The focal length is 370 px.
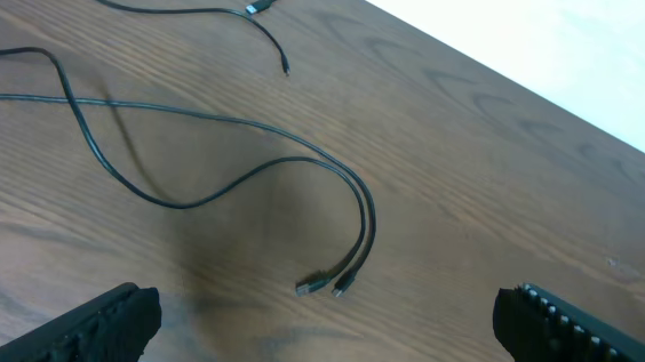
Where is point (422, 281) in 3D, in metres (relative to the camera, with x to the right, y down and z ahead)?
(0.116, 0.116, 0.430)

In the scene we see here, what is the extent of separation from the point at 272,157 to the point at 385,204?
150 millimetres

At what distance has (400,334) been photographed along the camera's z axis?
393 mm

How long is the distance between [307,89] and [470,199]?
0.27 metres

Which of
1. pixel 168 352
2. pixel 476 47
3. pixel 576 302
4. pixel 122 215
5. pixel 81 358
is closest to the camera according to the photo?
pixel 81 358

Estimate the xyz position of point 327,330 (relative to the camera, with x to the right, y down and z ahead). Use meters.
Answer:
(0.005, 0.147, 0.368)

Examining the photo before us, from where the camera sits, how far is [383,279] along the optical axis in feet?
1.36

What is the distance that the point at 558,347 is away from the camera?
77 millimetres

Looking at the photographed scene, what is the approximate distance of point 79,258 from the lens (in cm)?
32.1

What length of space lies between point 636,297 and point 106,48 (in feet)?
2.62

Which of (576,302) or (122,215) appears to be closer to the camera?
(122,215)

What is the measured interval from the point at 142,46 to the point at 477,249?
0.48 metres

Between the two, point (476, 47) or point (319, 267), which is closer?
point (319, 267)

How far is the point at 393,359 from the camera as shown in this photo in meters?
0.38

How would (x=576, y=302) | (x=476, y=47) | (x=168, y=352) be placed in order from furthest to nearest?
(x=476, y=47) → (x=576, y=302) → (x=168, y=352)

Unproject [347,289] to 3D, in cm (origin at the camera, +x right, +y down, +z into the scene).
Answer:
(2.6, 11.4, 39.3)

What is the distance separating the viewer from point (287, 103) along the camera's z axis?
475 millimetres

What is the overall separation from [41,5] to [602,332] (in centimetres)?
54.9

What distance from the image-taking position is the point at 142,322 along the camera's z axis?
97 millimetres

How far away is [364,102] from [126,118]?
11.84 inches

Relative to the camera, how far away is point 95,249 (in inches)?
12.90

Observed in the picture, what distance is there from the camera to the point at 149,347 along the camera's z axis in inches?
12.23
